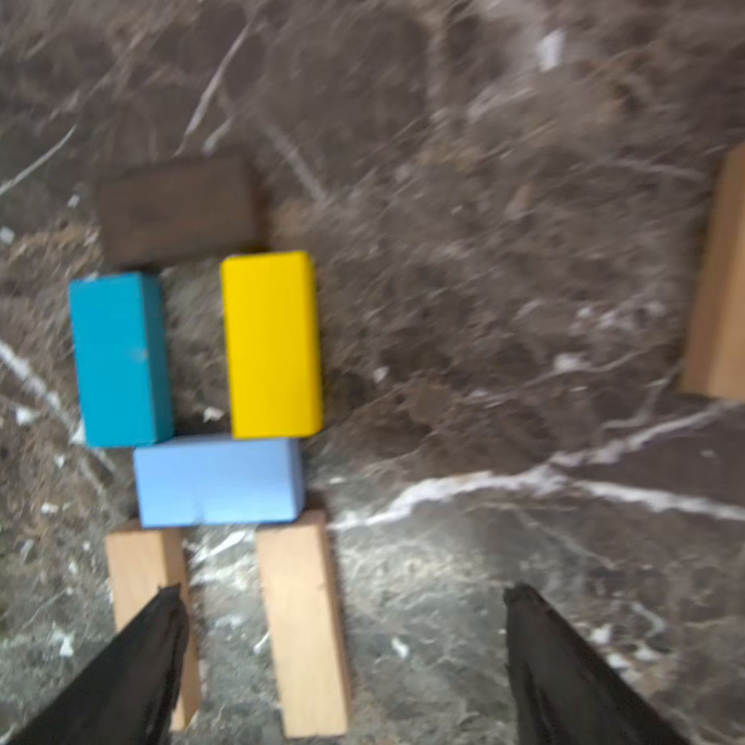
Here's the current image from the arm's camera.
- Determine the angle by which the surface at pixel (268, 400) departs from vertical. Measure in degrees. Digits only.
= 89
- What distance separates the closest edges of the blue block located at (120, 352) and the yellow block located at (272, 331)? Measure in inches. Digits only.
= 1.2
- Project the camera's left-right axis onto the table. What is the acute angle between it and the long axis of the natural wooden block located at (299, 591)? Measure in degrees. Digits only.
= 82
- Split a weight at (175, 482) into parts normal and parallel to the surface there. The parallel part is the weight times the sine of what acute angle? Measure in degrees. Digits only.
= 2
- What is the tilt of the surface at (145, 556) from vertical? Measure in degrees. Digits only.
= 89
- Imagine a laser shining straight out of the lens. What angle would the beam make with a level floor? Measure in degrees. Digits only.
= 84
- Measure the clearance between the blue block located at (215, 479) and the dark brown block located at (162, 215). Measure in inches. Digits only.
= 2.3
